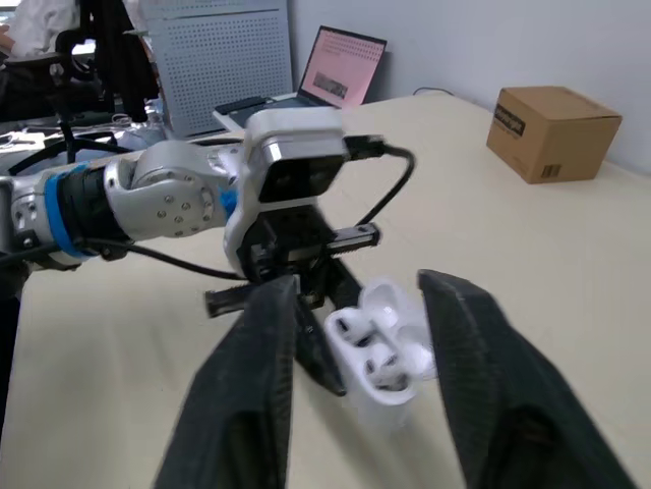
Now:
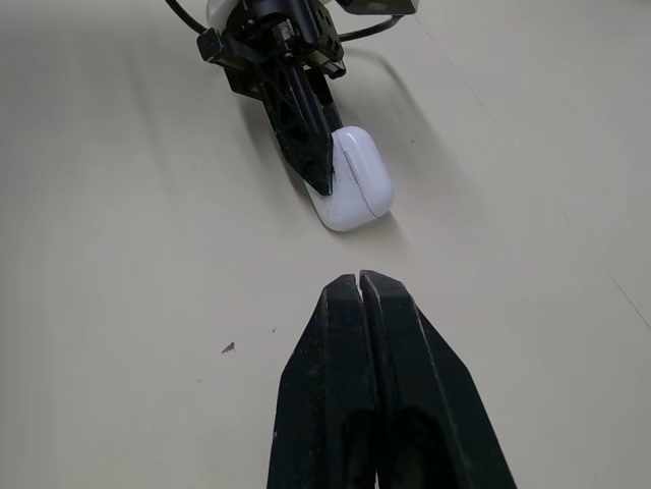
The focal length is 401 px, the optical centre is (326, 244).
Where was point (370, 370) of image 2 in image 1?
on the gripper
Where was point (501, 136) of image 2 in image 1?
hidden
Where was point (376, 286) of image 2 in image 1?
on the gripper
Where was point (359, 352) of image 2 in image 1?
on the gripper
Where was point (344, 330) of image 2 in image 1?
on the gripper
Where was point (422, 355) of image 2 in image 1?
on the gripper
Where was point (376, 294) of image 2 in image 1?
on the gripper
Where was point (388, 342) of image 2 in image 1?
on the gripper
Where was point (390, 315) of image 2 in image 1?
on the gripper
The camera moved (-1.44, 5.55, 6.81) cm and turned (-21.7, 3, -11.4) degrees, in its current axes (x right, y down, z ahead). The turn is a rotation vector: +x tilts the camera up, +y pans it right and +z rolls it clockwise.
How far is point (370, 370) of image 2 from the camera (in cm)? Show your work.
Match in image 1: it moves with the camera, so can't triangulate
Depth by eye ≈ 6.3 cm
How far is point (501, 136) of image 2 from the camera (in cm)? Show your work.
Match in image 1: hidden, so can't triangulate
Depth by eye ≈ 30.1 cm
